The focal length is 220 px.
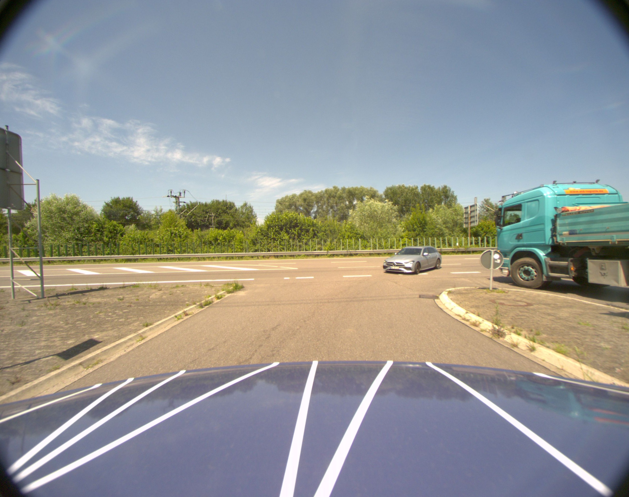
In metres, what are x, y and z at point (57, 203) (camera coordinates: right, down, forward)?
(-26.74, -4.85, 22.90)

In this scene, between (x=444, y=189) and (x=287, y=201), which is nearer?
(x=287, y=201)

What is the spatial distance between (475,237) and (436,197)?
42080 mm

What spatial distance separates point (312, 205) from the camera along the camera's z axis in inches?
2405

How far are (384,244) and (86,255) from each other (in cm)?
3189

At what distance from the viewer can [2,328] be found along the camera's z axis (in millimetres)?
4668

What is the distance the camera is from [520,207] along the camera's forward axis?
770 centimetres

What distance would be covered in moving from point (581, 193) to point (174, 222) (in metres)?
31.0

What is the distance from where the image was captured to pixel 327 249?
24191 millimetres

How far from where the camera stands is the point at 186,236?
83.8 feet

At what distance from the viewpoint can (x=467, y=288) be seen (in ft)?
27.2

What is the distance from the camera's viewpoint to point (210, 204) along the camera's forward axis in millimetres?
56224

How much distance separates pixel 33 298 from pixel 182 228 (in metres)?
19.6

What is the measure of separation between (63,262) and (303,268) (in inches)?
1054

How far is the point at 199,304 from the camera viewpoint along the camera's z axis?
6505mm

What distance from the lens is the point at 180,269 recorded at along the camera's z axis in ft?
53.3

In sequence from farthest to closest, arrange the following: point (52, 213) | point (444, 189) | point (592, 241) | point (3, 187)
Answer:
point (444, 189), point (52, 213), point (3, 187), point (592, 241)

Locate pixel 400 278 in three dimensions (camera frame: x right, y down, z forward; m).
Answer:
(4.25, 1.40, 11.07)

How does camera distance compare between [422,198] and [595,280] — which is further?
[422,198]

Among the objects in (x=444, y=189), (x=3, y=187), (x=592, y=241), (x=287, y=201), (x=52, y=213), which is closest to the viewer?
(x=592, y=241)

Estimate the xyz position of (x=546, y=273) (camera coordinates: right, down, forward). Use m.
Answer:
(7.14, 0.71, 6.83)

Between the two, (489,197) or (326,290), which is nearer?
(326,290)

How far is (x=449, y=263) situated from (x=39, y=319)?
20680 millimetres
